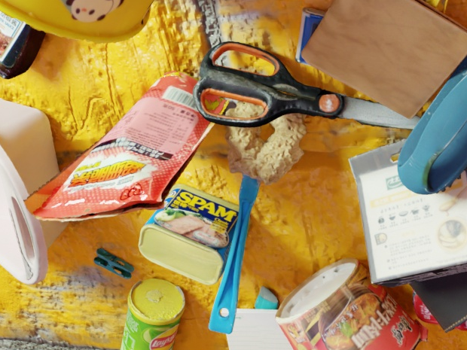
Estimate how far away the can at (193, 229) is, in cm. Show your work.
Edges: (145, 223), (228, 258)
Actual size across the line of sight ≈ 10.0 cm
Apparent size = sqrt((228 - 145)^2 + (258 - 223)^2) = 90 px
Focal length ≈ 690 px
Distance = focal length * actual size / apparent size = 690 * 10.0 / 90 = 76.7 cm
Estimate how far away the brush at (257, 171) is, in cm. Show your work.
Edges: (249, 128), (230, 333)
Actual size across the line of sight ≈ 20.6 cm
Apparent size = sqrt((249 - 230)^2 + (333 - 128)^2) = 206 px
Distance = focal length * actual size / apparent size = 690 * 20.6 / 206 = 69.0 cm
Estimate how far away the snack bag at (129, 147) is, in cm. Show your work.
Edges: (40, 219), (194, 79)
Actual size across the line of sight ≈ 19.3 cm
Apparent size = sqrt((194 - 40)^2 + (219 - 79)^2) = 208 px
Distance = focal length * actual size / apparent size = 690 * 19.3 / 208 = 64.0 cm
